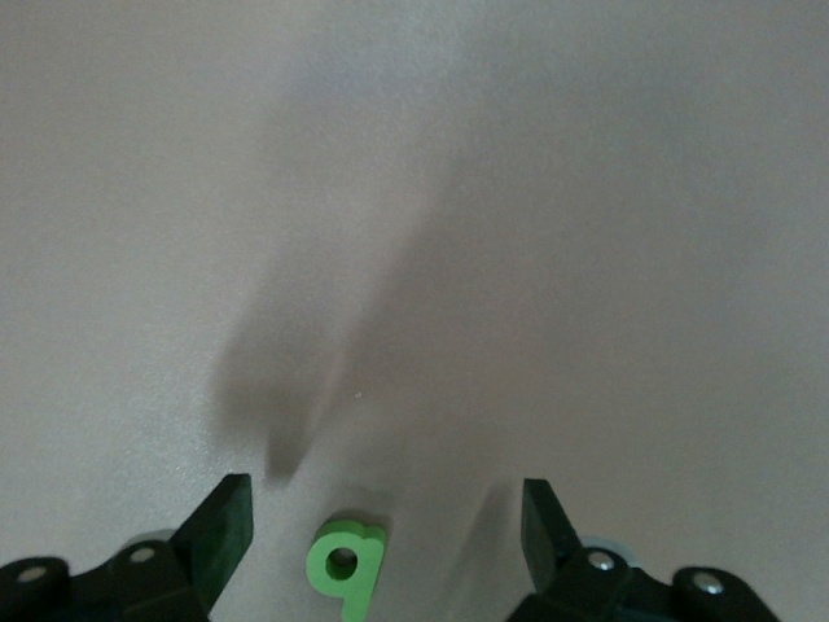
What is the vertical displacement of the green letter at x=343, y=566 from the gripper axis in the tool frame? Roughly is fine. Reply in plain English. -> Seen from the wrist camera, the green letter at x=343, y=566 sits off the gripper axis vertically, at 24 mm down.
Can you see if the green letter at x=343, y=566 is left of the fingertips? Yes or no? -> yes
